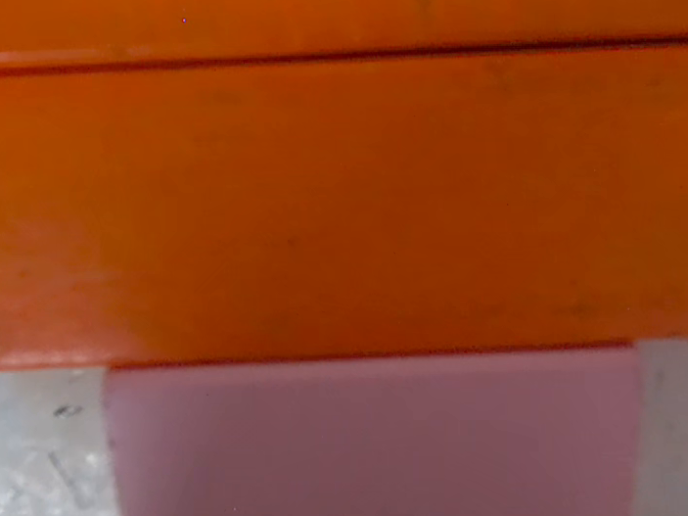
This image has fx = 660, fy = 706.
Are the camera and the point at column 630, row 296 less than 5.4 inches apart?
Yes

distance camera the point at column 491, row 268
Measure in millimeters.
Estimated at 70 millimeters.

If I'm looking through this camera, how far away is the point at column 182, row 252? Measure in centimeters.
Looks like 7.1 centimeters.

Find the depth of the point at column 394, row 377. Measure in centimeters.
Approximately 7.2 centimeters.

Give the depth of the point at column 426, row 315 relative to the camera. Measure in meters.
Looks like 0.071 meters.

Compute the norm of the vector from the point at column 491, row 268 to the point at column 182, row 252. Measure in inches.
Around 1.3 inches.

